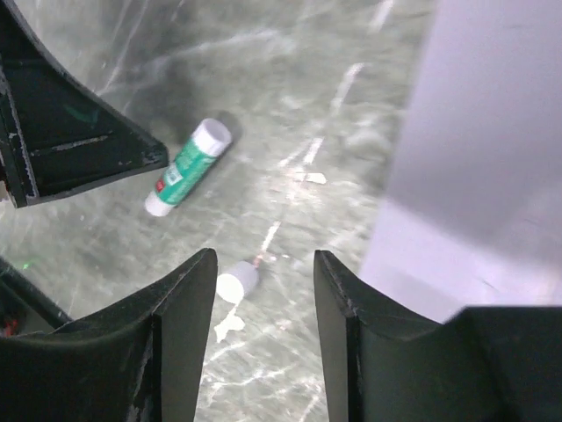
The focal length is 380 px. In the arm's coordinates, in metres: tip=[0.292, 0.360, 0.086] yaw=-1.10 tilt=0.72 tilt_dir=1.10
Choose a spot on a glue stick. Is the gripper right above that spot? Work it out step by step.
Glue stick: at (209, 141)
Going straight down, the gripper lands at: (332, 206)
Offset right in the picture ≈ -0.068 m
Offset up in the picture ≈ 0.034 m
Picture right, in the arm's axes = (cos(yaw), sin(yaw)) = (cos(-1.10), sin(-1.10)) = (0.454, -0.891)
Picture up, in the arm's axes = (-sin(yaw), cos(yaw)) = (0.891, 0.454)
Move = offset right × picture right + offset up × picture up = -0.068 × (0.454, -0.891) + 0.034 × (0.891, 0.454) = (-0.001, 0.076) m
Target = tip + move = (0.292, 0.360) + (-0.001, 0.076) = (0.291, 0.436) m
Distance to move = √((-0.001)² + 0.076²) = 0.076 m
Lined up (within 0.02 m)? 0.076 ≥ 0.02, so no
